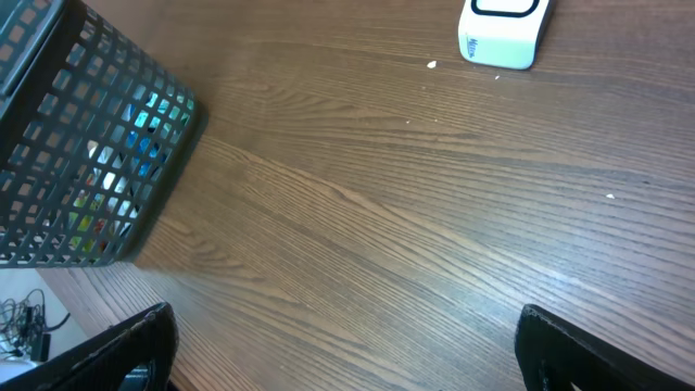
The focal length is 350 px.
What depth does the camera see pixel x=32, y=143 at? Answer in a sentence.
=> The scene depth at pixel x=32, y=143 is 438mm.
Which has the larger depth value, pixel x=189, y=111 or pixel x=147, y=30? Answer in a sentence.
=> In this photo, of pixel x=189, y=111 and pixel x=147, y=30, the more distant one is pixel x=147, y=30.
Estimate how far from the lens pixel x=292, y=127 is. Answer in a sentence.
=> From the viewpoint of this photo, pixel x=292, y=127 is 567mm away.
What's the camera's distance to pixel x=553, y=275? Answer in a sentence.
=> From the viewpoint of this photo, pixel x=553, y=275 is 350mm away.
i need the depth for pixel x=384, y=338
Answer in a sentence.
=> Seen from the camera, pixel x=384, y=338 lies at a depth of 406mm.
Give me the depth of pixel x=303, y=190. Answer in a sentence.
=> Pixel x=303, y=190 lies at roughly 521mm from the camera.
